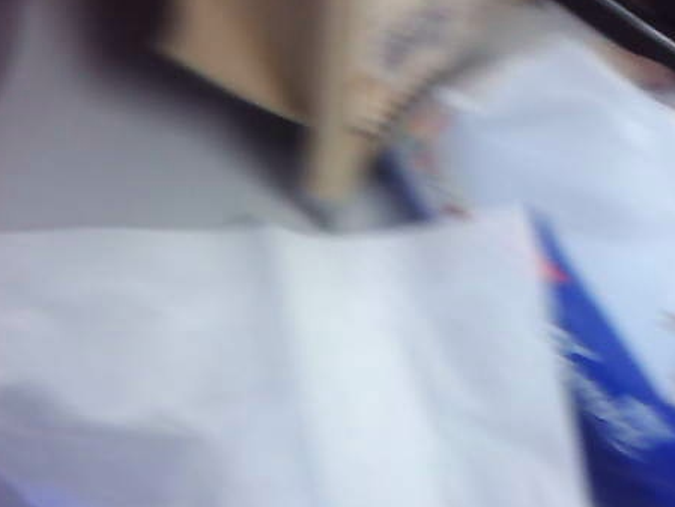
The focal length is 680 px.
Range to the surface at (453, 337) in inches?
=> 8.3 inches.
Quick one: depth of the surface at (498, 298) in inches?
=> 8.0 inches.
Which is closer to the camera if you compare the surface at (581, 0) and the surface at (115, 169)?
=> The surface at (115, 169).
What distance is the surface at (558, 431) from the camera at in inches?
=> 7.8 inches.
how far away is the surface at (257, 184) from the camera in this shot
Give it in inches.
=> 8.6 inches.
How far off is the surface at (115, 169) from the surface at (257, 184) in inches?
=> 1.6 inches.
